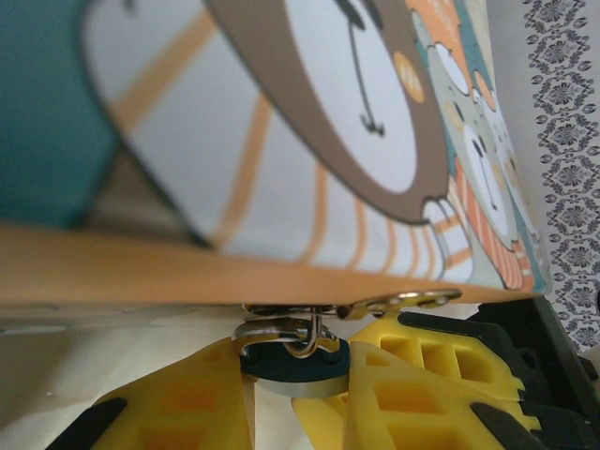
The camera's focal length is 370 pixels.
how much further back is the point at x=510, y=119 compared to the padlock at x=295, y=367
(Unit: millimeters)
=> 489
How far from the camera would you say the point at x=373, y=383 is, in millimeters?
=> 70
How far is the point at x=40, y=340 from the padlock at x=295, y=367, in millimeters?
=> 65
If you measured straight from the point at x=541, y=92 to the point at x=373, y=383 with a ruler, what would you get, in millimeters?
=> 634
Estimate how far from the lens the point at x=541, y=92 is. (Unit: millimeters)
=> 542
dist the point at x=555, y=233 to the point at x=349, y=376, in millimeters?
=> 605
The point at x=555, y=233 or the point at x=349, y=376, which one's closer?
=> point at x=349, y=376
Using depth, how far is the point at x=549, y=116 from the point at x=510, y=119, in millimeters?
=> 51
